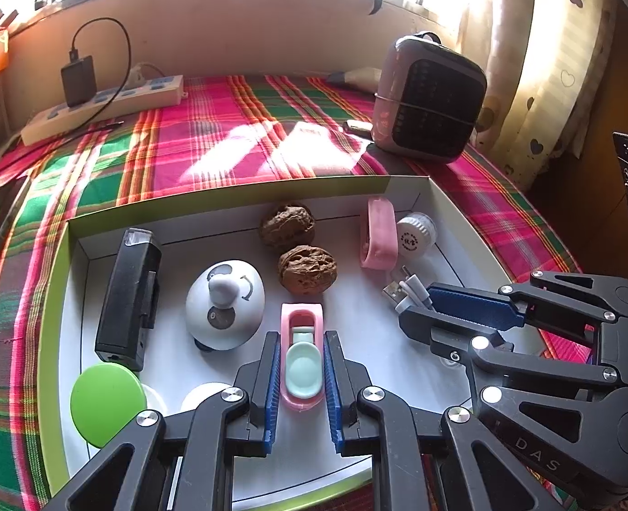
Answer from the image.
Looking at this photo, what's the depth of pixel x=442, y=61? Approximately 19.4 cm.
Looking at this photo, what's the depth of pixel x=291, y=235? Approximately 14.6 cm.
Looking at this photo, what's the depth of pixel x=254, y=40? Approximately 36.5 cm.
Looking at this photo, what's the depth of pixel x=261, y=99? Approximately 32.9 cm.
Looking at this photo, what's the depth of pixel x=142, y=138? Approximately 22.5 cm.
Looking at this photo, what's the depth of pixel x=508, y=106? Approximately 34.4 cm.
